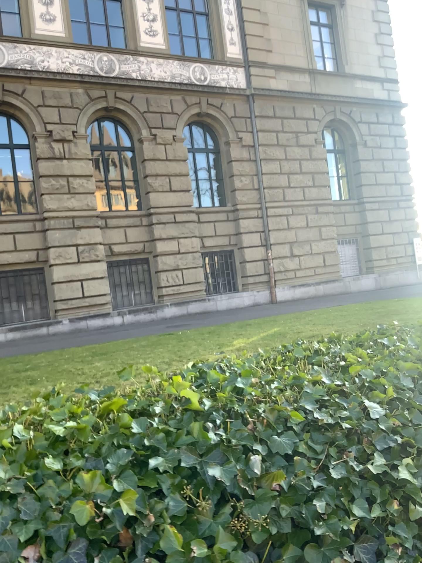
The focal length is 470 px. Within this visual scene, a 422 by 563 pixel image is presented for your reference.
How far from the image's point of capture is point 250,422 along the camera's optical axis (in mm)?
1216

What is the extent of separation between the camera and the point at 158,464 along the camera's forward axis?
108cm

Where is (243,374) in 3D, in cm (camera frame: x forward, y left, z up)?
(155, -11, -32)

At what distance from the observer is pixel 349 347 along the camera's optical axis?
180cm

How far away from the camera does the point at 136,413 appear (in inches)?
53.3

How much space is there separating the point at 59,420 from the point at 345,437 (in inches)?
29.3

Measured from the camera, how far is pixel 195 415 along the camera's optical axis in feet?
4.09

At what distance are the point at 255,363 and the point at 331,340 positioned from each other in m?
0.45

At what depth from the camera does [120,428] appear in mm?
1219

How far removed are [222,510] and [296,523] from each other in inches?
6.5

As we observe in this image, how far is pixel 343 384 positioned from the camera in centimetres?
141

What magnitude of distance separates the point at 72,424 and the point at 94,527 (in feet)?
1.04

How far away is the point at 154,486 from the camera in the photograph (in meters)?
1.03

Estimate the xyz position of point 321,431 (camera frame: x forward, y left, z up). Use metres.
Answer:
(1.21, -0.29, -0.40)

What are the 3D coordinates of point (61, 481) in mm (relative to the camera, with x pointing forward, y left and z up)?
(1021, 322, -447)

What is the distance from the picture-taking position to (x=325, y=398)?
4.27 ft
